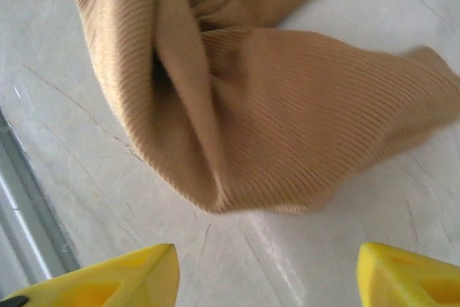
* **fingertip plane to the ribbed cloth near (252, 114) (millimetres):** 24
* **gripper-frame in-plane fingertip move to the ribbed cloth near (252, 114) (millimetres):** 5 to the left / 35 up
